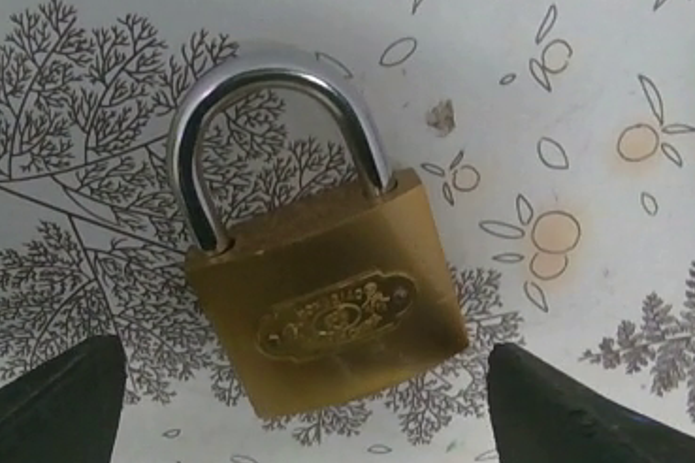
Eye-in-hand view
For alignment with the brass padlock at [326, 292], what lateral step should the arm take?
0.2 in to the right

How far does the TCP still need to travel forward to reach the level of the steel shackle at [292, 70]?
1.2 in

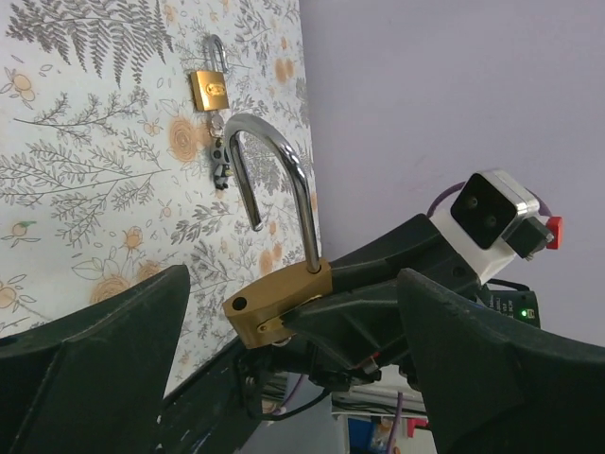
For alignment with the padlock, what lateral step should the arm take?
3.6 in to the left

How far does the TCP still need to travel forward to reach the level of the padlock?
11.3 in

